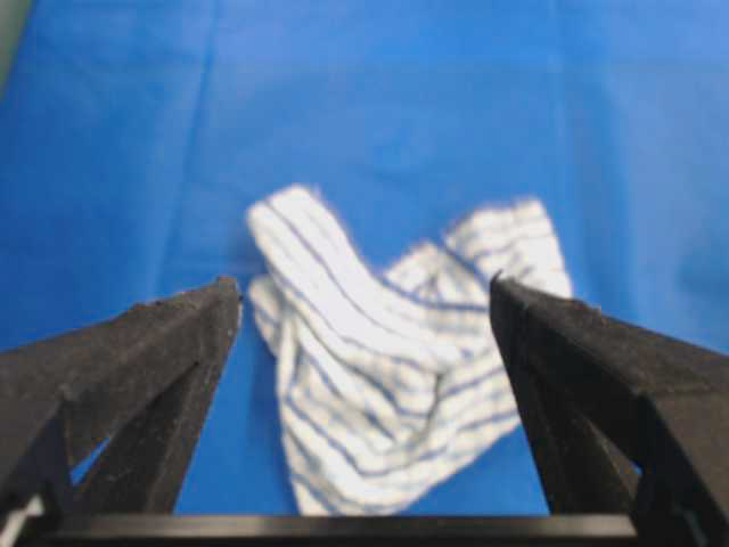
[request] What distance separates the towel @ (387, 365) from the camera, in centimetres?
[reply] approx. 39.1 cm
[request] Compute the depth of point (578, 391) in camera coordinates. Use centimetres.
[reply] approx. 10.9 cm
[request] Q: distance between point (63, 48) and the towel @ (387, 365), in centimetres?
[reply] approx. 40.2 cm
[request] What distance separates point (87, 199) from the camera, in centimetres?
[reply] approx. 51.7 cm
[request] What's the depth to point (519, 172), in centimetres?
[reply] approx. 50.8 cm
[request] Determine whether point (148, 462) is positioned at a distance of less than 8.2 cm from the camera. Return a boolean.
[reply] false
